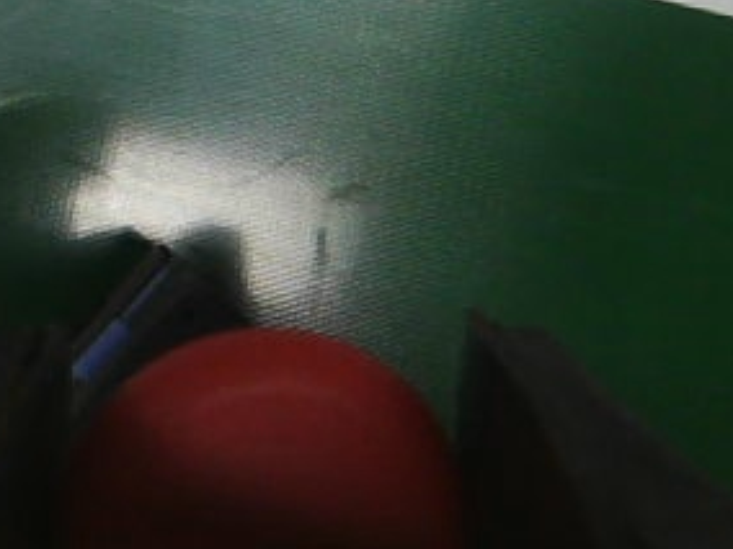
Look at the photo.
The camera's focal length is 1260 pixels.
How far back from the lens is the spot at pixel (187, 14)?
I'd say 19.1 cm.
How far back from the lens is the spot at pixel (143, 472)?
I'd say 11.5 cm.
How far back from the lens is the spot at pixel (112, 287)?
I'd say 19.2 cm.
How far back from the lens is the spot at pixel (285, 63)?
I'd say 19.6 cm.
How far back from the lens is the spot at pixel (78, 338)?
I'd say 18.4 cm.
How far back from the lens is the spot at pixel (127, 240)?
I'd say 19.2 cm.
